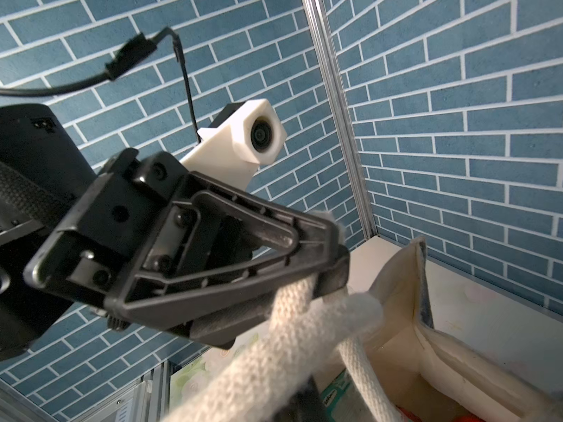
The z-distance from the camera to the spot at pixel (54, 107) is 45.1 cm.
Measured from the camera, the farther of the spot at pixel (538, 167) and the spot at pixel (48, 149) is the spot at pixel (538, 167).
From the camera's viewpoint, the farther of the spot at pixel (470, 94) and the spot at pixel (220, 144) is the spot at pixel (470, 94).
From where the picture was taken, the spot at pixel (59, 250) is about 7.9 cm away.
